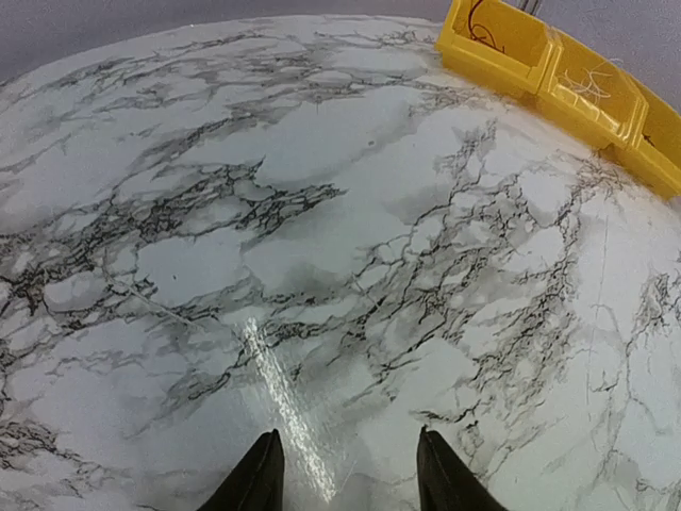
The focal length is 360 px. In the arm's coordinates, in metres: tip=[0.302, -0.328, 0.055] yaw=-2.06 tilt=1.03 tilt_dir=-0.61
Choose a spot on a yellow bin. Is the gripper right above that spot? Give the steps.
Yellow bin: pixel (512, 69)
Spot straight below the gripper: (327, 457)
Error right in the picture ≈ 0.182 m
Error up in the picture ≈ 0.337 m
Picture right, in the arm's axes = (cos(yaw), sin(yaw)) = (cos(-2.06), sin(-2.06)) = (-0.470, -0.883)
Picture up, in the arm's axes = (-sin(yaw), cos(yaw)) = (0.883, -0.470)
Move = error right × picture right + error up × picture up = 0.182 × (-0.470, -0.883) + 0.337 × (0.883, -0.470) = (0.212, -0.319) m
Target = tip + move = (0.302, -0.328) + (0.212, -0.319) = (0.514, -0.647) m
Distance to move = √(0.212² + (-0.319)²) = 0.383 m
Lined up (within 0.02 m)? 0.383 ≥ 0.02, so no
